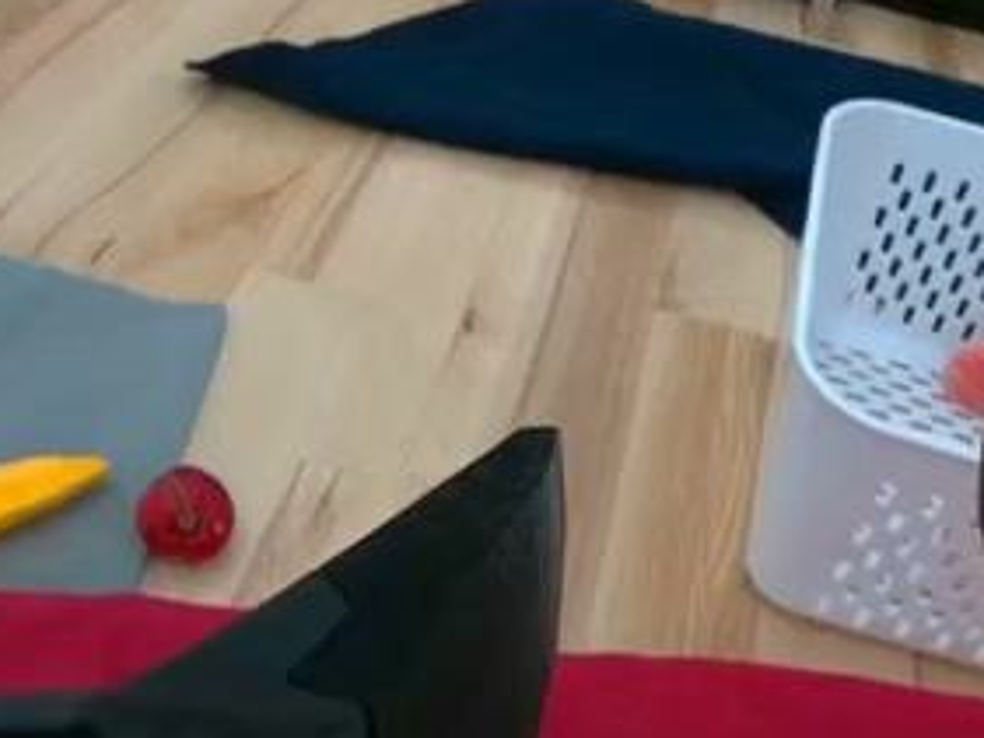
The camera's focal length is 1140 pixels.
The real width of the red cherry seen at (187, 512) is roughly 2.2 centimetres.
